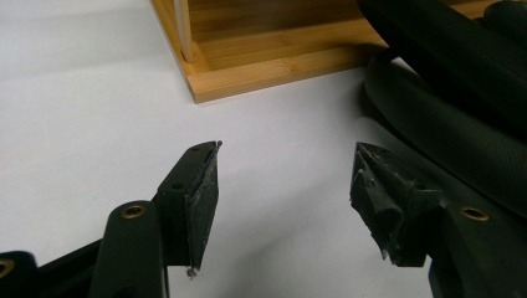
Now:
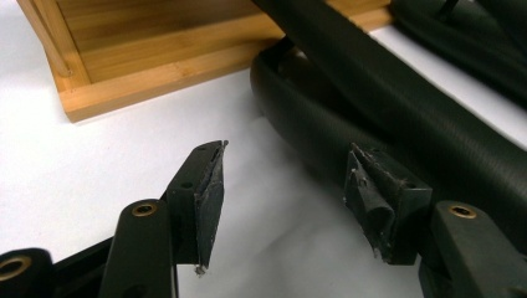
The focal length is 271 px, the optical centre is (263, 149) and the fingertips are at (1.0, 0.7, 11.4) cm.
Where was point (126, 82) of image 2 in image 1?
[241, 72]
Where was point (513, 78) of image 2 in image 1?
out of view
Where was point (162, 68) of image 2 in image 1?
[271, 63]
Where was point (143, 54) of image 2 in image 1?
[251, 48]
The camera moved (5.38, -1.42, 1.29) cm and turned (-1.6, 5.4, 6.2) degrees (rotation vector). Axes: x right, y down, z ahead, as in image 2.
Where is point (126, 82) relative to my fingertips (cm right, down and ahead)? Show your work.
In image 1: (241, 72)
Lens distortion: small
With the camera's turn undone = (241, 72) rotated by (1.6, -5.4, -6.2) degrees = (206, 67)
Parallax in x = 206 - 126 = 80 px
Pixels from centre = 206 - 263 = -57 px
Depth = (focal length * move right - pixels from centre * move ahead) / parallax = (271 * 5.38 - (-57) * 1.29) / 80 = (1457.98 - (-73.53)) / 80 = 1531.51 / 80 = 19.1 cm
Right of the camera = (x - centre x) * depth / focal length = (126 - 263) * 19.1 / 271 = -9.7 cm
Down from the camera = (y - centre y) * depth / focal length = (82 - 149) * 19.1 / 271 = -4.7 cm
From the fingertips = (right, down, depth) - fingertips = (-9.7, -4.7, 19.1) - (1.0, 0.7, 11.4) = (-10.7, -5.4, 7.7) cm
Is that point where the fingertips would close? no
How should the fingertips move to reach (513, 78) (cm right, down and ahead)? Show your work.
In image 1: out of view, so can't triangulate
Estimated depth ~ 23.4 cm
Right of the camera ~ 21.9 cm
Down from the camera ~ -6.1 cm
From the fingertips = (right, down, depth) - fingertips = (21.9, -6.1, 23.4) - (1.0, 0.7, 11.4) = (20.9, -6.8, 12.0) cm
Is that point where the fingertips would close? no
